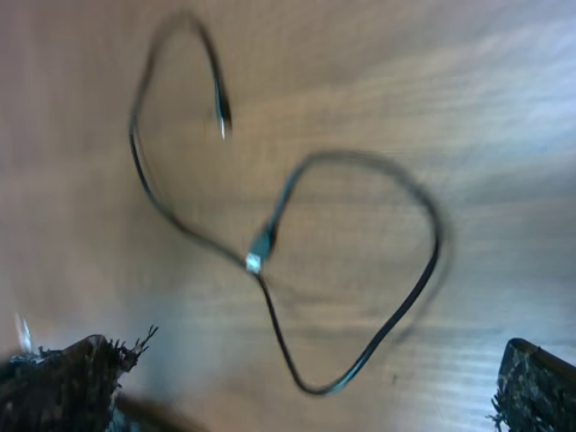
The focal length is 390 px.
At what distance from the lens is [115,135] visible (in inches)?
18.75

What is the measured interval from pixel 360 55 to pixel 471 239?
0.136 m

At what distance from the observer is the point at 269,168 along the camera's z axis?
0.322 meters

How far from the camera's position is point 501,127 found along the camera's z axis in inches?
8.02

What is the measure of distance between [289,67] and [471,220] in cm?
16.9

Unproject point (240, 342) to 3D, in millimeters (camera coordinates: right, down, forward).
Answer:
(-47, 128, 397)

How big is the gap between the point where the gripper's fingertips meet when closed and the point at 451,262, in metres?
0.171

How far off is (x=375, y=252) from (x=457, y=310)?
66 millimetres

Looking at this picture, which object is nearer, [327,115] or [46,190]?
[327,115]

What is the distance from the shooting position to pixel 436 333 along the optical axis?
253 mm

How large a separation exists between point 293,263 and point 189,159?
0.154 m

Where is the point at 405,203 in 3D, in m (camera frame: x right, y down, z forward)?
(0.077, -0.008, 0.250)

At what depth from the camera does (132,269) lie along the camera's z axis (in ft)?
1.696

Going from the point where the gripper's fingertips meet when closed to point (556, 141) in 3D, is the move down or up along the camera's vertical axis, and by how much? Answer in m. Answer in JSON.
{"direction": "up", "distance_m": 0.073}

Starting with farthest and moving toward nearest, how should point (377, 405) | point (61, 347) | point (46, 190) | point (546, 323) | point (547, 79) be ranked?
point (61, 347) > point (46, 190) > point (377, 405) > point (546, 323) > point (547, 79)

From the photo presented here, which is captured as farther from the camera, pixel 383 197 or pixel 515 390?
pixel 383 197

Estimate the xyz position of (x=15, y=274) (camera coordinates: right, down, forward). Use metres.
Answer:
(-0.597, 0.128, 0.889)

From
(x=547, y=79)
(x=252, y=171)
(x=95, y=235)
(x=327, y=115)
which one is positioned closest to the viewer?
(x=547, y=79)

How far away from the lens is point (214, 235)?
0.389m

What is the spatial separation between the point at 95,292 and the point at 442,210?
555 mm

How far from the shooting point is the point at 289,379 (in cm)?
35.9

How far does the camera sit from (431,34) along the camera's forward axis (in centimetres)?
21.8

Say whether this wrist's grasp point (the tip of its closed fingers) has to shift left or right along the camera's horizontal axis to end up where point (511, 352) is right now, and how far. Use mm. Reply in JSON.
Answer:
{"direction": "right", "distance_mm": 47}

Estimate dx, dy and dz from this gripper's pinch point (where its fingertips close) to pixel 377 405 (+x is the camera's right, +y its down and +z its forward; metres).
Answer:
(0.063, 0.112, 0.202)

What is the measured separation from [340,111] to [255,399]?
0.984ft

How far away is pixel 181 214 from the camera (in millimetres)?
418

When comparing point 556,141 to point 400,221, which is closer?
point 556,141
